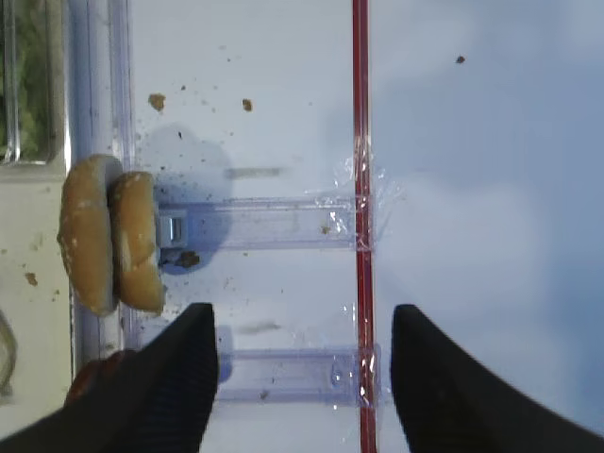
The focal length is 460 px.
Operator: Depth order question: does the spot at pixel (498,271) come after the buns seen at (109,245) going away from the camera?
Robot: yep
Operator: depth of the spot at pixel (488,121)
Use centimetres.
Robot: Somewhere near 31.6cm.
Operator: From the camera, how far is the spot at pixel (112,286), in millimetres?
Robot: It's 239mm away.
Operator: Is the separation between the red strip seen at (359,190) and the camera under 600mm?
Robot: yep
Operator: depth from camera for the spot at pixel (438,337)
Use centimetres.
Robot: Somewhere near 9.8cm.
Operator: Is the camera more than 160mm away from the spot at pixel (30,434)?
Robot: nope
